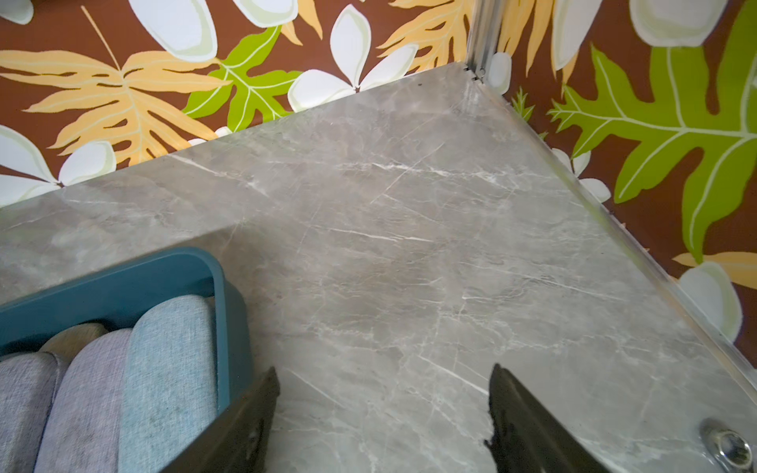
you're the gripper. is the dark teal storage box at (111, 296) less than 40 cm from your fingertips? (Y/N)
Answer: Y.
